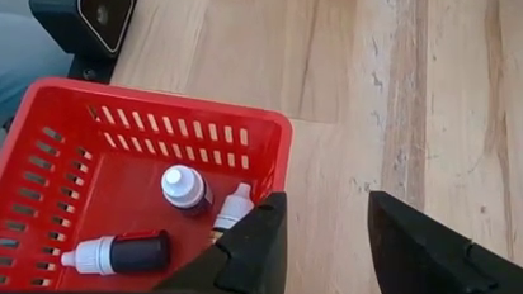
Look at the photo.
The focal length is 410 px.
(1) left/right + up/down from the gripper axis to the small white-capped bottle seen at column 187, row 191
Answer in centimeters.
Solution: 5.3 to the left / 2.7 down
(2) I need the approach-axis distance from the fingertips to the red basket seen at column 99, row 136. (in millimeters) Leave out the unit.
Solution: 96
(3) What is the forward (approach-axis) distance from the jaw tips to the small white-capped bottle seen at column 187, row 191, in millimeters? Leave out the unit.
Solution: 60
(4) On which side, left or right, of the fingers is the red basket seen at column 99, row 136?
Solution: left
